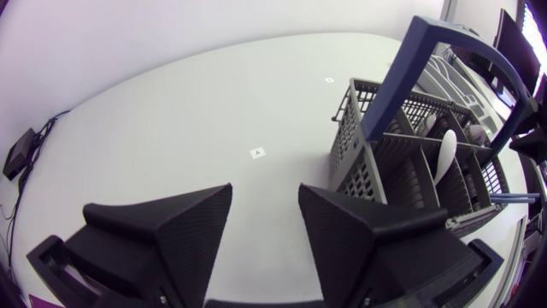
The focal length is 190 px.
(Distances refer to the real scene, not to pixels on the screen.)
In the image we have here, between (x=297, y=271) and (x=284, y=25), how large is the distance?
0.615 meters

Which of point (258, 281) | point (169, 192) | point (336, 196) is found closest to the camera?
point (336, 196)

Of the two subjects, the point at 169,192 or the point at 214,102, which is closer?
the point at 169,192

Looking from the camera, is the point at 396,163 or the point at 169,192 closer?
the point at 396,163

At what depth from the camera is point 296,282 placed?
0.156m

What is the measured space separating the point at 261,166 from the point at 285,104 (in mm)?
127

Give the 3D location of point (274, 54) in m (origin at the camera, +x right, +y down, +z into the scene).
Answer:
(0.023, -0.214, 0.453)

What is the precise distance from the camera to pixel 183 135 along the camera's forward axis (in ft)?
0.936

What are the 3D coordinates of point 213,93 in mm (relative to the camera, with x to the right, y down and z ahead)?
(-99, -87, 352)

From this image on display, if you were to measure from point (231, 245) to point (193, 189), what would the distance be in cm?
8.5

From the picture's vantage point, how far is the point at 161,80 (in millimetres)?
396

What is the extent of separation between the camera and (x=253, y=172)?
0.243m

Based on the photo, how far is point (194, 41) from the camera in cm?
46.0

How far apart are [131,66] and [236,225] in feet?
1.638

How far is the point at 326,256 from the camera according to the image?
0.219 ft

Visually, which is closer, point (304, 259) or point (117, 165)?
point (304, 259)

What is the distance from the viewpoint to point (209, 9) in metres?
0.410

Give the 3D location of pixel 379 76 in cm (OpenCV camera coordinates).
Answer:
(28.0, -15.6, 40.2)

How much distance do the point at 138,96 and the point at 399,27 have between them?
3.773 ft

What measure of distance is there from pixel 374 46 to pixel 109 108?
0.808 m

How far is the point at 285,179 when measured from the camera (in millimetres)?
236

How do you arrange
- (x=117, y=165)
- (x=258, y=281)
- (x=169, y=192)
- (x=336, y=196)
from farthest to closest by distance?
1. (x=117, y=165)
2. (x=169, y=192)
3. (x=258, y=281)
4. (x=336, y=196)

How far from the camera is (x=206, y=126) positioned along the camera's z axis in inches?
11.66
